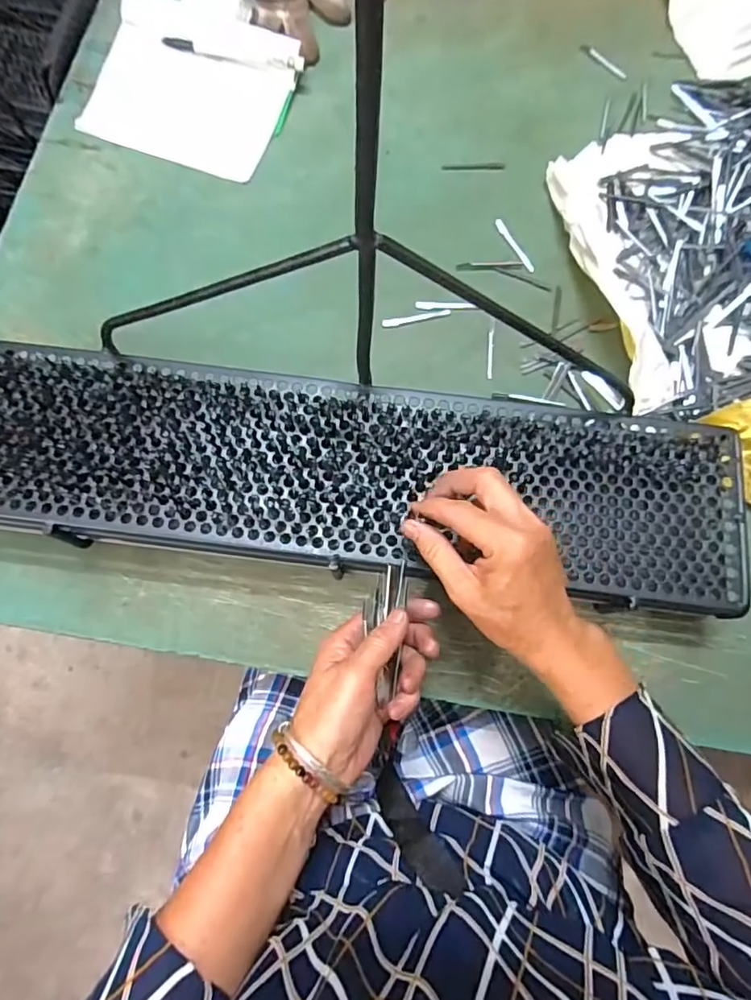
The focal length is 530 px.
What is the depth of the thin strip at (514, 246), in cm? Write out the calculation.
Edge pixels: (495, 219), (533, 273)
Real size parallel to the image plane ≈ 6.7 cm
Apparent size = √((533 − 495)² + (273 − 219)²) = 66 px
Distance from the camera = focal length × real size / apparent size = 530 × 6.7 / 66 = 53.8 cm
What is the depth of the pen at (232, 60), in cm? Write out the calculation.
Edge pixels: (161, 39), (303, 70)
Real size parallel to the image plane ≈ 15.7 cm
Apparent size = √((303 − 161)² + (70 − 39)²) = 145 px
Distance from the camera = focal length × real size / apparent size = 530 × 15.7 / 145 = 57.4 cm
